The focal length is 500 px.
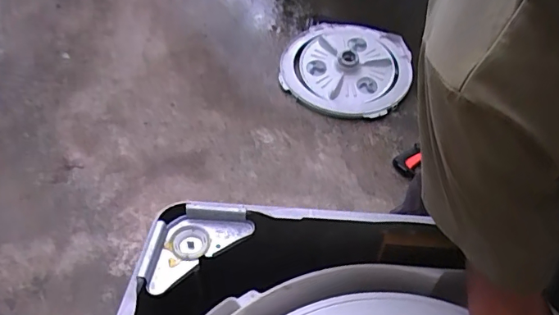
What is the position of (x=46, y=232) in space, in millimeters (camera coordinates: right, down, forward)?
(-645, 207, 1380)

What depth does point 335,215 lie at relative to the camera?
0.50 m

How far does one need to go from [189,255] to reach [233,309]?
0.225 feet

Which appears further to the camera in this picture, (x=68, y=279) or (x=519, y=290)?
(x=68, y=279)

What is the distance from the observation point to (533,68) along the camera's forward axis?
29.5 centimetres

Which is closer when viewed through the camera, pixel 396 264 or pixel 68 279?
pixel 396 264

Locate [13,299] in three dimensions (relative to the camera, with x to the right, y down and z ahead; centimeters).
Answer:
(-65.9, 35.2, 123.6)

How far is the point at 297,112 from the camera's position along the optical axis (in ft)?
5.65

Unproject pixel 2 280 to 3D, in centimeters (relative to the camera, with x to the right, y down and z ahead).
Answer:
(-70.0, 31.0, 126.2)

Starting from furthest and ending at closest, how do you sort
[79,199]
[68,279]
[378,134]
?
[378,134], [79,199], [68,279]

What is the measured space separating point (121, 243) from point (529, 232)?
1151mm

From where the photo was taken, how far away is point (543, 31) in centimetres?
28.6

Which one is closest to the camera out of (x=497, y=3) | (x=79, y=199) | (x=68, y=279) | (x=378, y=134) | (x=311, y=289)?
(x=497, y=3)

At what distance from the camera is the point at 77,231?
4.563 feet

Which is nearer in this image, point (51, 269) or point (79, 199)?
point (51, 269)

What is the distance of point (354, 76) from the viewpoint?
5.851 ft

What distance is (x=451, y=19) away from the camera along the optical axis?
0.33 meters

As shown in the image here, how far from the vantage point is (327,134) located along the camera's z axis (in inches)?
64.88

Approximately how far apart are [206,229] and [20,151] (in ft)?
4.20

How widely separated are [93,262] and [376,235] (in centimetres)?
97.6

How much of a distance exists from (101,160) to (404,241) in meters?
1.24

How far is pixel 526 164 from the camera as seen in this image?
329 millimetres

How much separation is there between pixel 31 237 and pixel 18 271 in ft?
0.35
